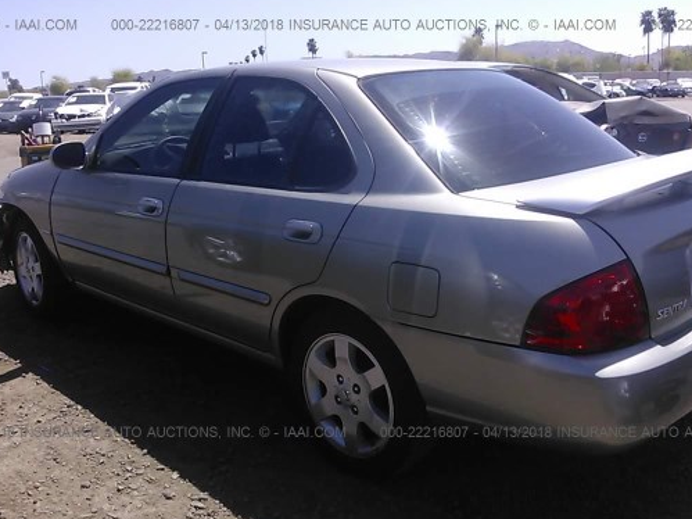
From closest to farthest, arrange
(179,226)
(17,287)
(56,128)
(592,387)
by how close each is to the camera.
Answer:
(592,387)
(179,226)
(17,287)
(56,128)

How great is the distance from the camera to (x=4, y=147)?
76.2 feet

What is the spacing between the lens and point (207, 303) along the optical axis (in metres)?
3.40

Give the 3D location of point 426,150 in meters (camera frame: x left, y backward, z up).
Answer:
(-0.31, -2.72, 0.41)

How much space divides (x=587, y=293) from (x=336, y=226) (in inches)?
38.5

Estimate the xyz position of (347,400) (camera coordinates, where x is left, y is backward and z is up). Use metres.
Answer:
(-0.01, -2.85, -0.56)

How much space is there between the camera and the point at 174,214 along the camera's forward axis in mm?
3494

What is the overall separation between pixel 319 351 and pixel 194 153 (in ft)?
4.19

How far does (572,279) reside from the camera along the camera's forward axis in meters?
2.19

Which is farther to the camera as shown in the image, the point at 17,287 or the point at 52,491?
the point at 17,287

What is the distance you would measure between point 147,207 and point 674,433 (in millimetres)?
2715

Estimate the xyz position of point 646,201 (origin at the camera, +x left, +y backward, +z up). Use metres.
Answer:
(-1.03, -2.43, 0.20)

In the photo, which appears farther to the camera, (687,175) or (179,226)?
(179,226)

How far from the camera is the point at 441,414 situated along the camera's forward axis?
2519mm

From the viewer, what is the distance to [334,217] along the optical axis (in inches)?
109

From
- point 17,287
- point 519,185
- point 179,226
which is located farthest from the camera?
point 17,287

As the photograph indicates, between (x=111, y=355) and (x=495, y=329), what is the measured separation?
2762mm

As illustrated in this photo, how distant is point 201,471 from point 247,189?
1.23m

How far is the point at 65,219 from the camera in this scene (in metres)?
4.36

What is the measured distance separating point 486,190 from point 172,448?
1821 millimetres

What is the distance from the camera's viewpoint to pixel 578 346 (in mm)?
2200

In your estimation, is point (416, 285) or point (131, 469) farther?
point (131, 469)

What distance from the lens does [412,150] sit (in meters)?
2.71
